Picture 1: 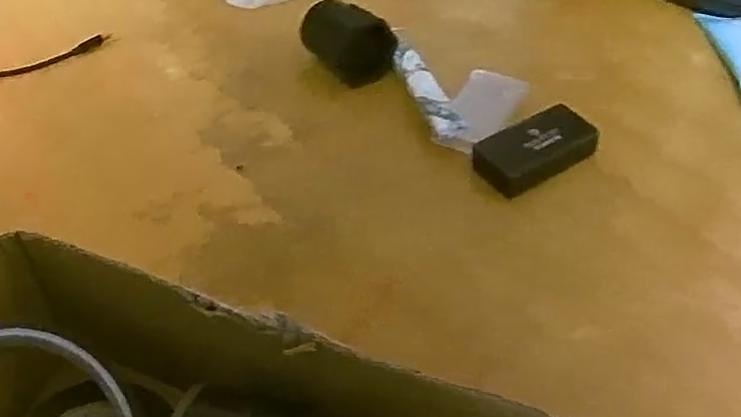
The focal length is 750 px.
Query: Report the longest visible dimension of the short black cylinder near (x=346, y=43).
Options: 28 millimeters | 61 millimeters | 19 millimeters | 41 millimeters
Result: 61 millimeters
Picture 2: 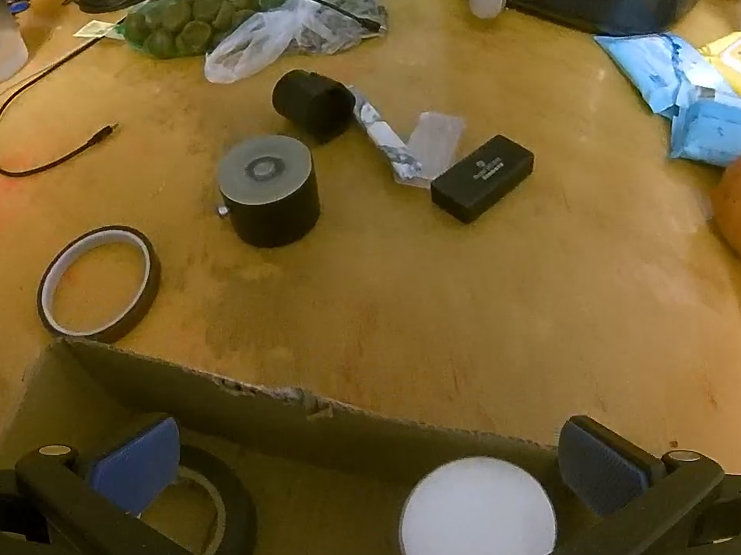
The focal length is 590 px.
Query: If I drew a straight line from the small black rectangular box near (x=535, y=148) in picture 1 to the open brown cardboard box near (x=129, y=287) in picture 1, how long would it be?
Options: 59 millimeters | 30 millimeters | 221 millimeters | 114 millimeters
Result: 221 millimeters
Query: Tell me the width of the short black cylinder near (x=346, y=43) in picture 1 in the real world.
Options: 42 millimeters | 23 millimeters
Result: 42 millimeters
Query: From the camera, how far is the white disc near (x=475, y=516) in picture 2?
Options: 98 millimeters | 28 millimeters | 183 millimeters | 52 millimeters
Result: 183 millimeters
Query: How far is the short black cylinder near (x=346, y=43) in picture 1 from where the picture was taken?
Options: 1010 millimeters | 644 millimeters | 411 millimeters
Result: 411 millimeters
